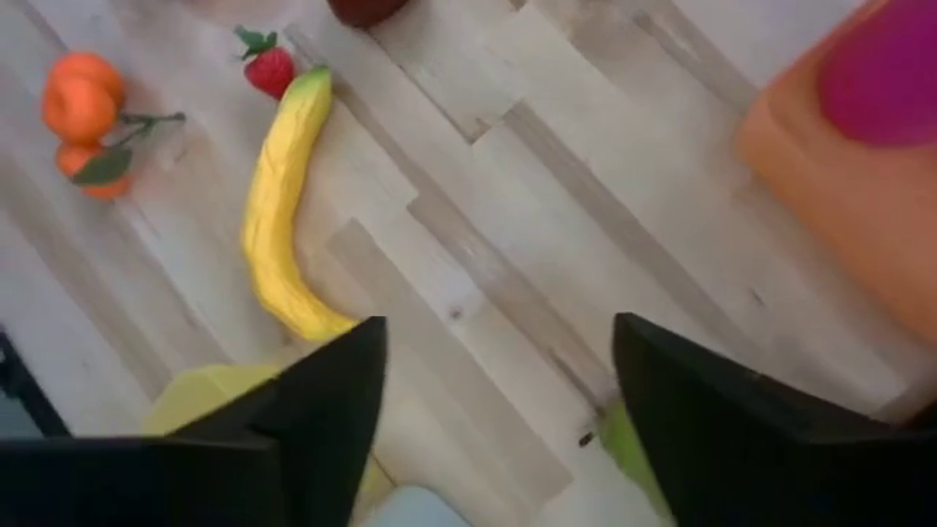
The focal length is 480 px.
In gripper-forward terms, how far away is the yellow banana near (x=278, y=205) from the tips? 19.5 cm from the fingertips.
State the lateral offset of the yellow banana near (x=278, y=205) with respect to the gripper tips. About 12.7 cm left, I think.
